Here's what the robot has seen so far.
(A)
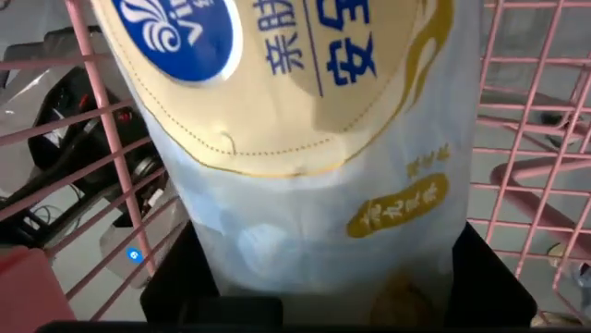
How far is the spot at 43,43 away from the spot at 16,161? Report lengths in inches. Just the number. 12.7
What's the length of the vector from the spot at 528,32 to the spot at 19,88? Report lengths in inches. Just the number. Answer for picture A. 43.4
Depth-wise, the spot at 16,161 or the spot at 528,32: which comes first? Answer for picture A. spot at 528,32
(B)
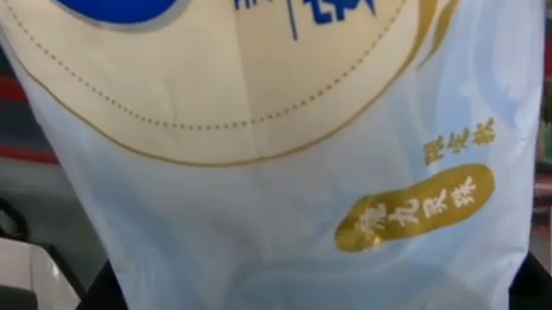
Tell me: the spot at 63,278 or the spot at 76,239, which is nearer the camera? spot at 63,278
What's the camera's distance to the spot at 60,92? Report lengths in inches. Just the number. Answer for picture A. 26.6
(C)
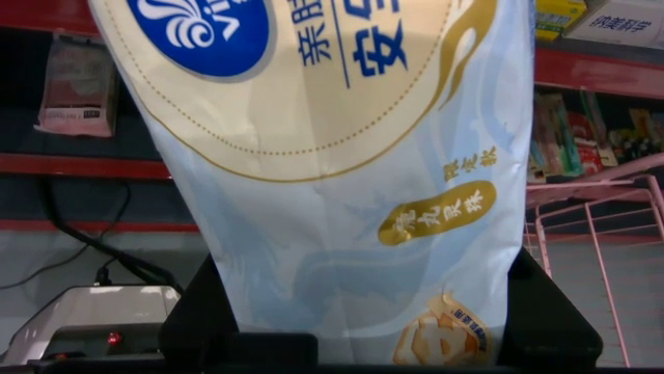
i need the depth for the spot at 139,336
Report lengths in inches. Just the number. 32.1
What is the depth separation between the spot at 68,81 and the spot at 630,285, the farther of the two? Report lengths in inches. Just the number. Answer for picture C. 28.4
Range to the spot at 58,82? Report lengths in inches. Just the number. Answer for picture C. 25.6
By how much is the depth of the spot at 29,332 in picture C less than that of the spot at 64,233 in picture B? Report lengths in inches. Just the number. 10.1
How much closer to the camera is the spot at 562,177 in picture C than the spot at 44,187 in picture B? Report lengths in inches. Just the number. 11.7
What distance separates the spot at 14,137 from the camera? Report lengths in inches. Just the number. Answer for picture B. 41.2
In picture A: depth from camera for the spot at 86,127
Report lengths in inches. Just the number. 27.4
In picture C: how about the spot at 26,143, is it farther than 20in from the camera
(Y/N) Y
